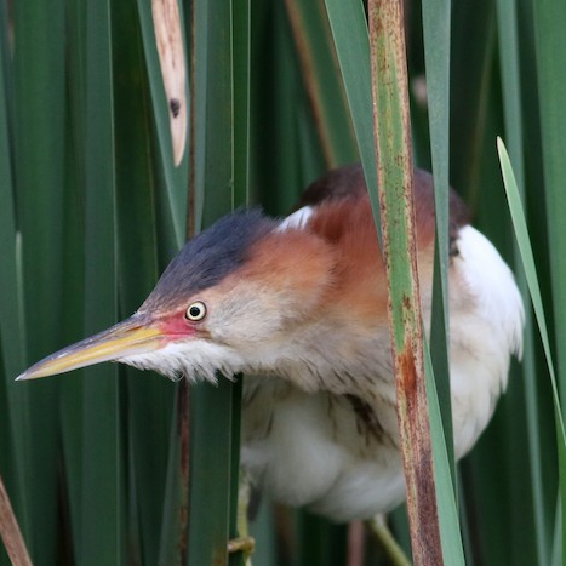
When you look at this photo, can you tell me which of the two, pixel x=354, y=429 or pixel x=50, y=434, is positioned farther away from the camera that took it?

pixel x=354, y=429

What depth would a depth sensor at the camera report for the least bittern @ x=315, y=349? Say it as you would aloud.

sixty-nine centimetres

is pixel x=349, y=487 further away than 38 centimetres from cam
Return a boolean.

true

